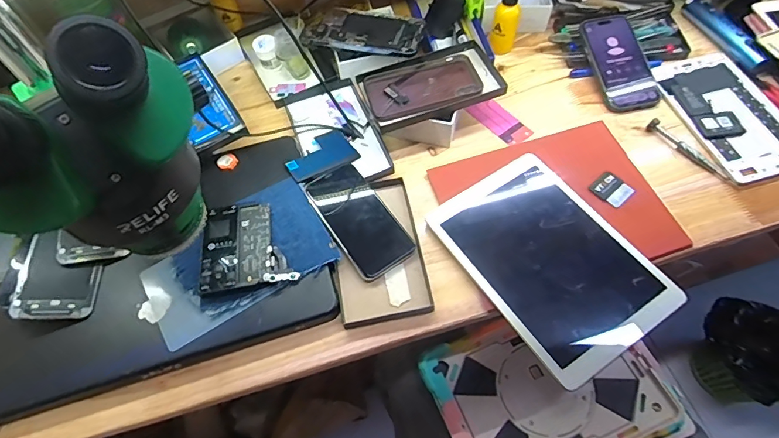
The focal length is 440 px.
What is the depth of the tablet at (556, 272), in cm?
49.8
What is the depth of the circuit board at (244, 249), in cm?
50.2
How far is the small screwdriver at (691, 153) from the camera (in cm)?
56.1
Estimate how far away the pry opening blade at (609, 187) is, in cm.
53.7
